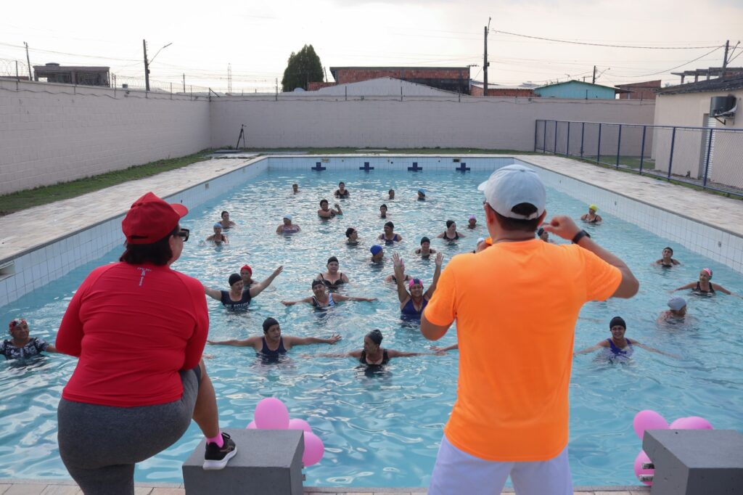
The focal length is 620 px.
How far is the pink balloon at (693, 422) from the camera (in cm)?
397.7
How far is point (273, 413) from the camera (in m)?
3.93
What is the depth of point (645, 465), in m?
3.90
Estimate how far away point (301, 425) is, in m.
4.28
